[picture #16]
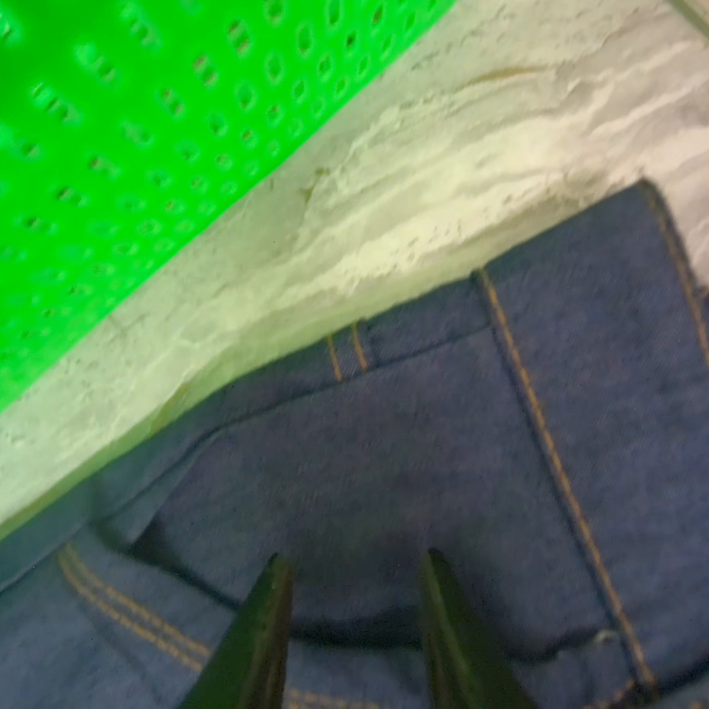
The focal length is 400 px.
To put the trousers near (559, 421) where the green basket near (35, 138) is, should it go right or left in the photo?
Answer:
Left
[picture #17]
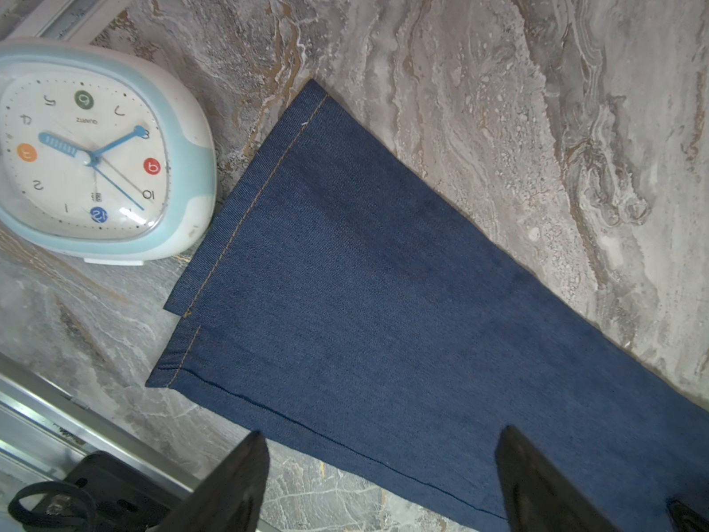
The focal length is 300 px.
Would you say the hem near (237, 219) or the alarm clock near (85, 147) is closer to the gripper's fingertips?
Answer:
The hem
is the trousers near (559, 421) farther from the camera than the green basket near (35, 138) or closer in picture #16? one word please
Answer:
Farther
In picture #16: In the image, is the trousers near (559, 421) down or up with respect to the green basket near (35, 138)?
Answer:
Down
